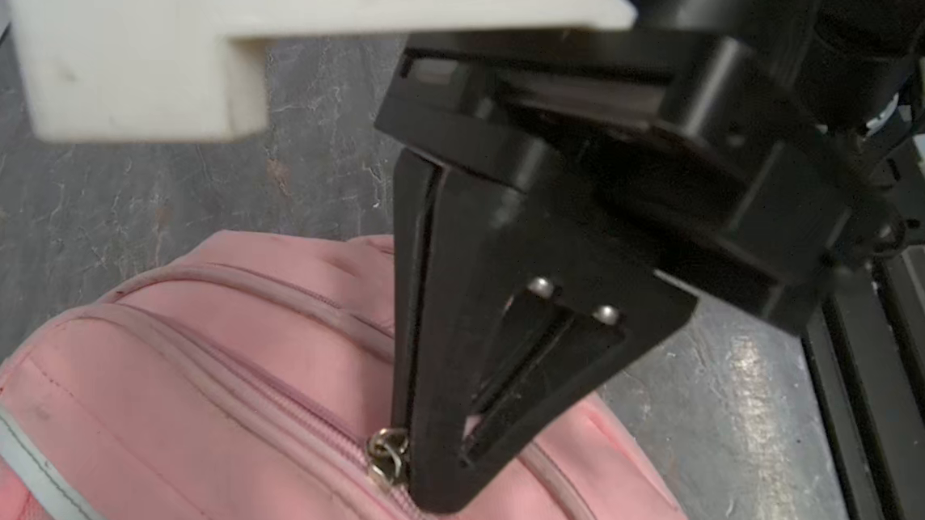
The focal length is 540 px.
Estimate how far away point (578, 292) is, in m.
0.111
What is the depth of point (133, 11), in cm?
6.6
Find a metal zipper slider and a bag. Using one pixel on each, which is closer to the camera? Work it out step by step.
Metal zipper slider: at (387, 444), depth ≈ 13.5 cm
Bag: at (171, 427), depth ≈ 17.0 cm
Depths: 13.5 < 17.0
Answer: metal zipper slider
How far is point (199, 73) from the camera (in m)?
0.071
